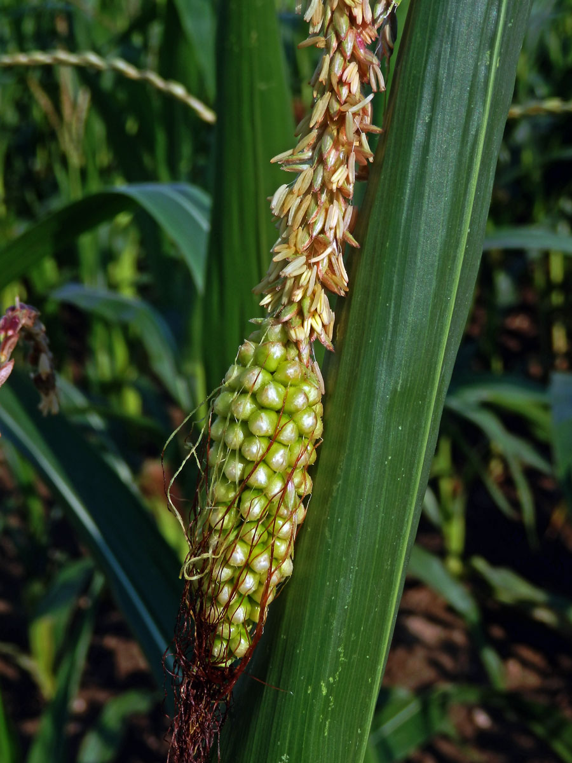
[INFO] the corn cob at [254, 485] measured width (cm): 2.4
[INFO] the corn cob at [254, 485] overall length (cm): 8.5
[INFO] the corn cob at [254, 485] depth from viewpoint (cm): 24.8
